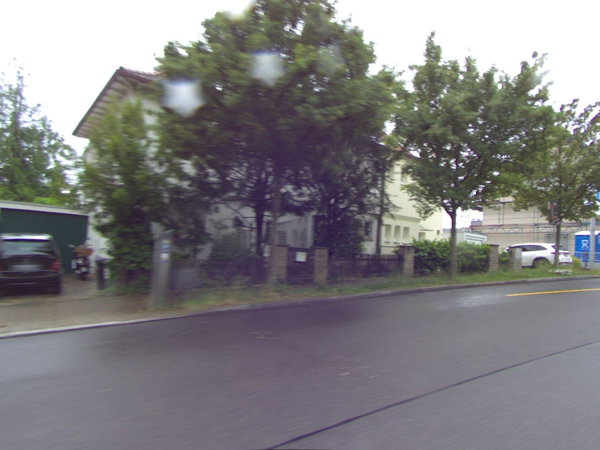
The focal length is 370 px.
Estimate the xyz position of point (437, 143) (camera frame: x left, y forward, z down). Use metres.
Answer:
(-4.44, 12.07, -2.52)

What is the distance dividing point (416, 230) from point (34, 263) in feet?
60.6

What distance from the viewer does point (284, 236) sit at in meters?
15.5

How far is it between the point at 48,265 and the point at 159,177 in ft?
11.8

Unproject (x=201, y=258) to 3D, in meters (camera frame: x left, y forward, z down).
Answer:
(3.48, 12.98, 1.13)

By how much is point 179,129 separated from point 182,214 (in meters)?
4.41

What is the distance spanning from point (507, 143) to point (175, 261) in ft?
33.0

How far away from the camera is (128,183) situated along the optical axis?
9213 mm

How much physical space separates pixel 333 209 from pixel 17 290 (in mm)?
9682

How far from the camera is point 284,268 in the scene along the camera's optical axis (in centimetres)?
1303

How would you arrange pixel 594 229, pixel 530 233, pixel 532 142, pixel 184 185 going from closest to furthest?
1. pixel 184 185
2. pixel 532 142
3. pixel 594 229
4. pixel 530 233

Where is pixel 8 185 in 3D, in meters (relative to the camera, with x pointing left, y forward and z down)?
(21.26, 26.51, -2.79)

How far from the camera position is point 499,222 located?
105 feet

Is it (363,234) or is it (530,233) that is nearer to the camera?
(363,234)

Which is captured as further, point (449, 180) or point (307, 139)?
point (449, 180)

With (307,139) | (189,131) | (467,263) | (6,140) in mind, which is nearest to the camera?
(189,131)

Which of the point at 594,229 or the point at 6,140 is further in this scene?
the point at 594,229

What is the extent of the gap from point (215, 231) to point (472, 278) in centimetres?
882

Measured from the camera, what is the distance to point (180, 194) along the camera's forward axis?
10.8m

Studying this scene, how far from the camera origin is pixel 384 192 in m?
14.2

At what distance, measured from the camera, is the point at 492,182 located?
13175 millimetres

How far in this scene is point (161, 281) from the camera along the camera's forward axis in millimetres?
8276

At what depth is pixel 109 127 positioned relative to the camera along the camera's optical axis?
8832mm
